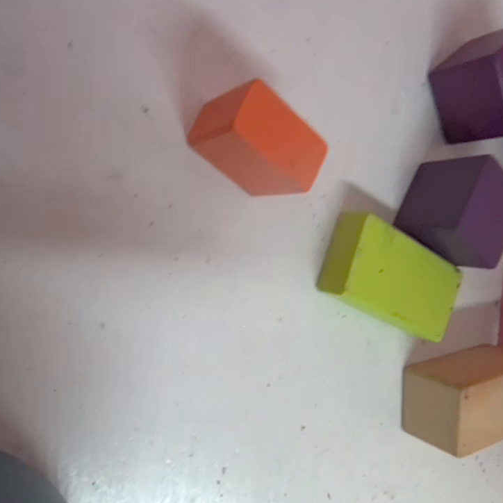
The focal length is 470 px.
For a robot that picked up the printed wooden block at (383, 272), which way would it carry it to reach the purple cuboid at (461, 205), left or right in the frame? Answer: right
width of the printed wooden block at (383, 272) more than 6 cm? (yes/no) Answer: no
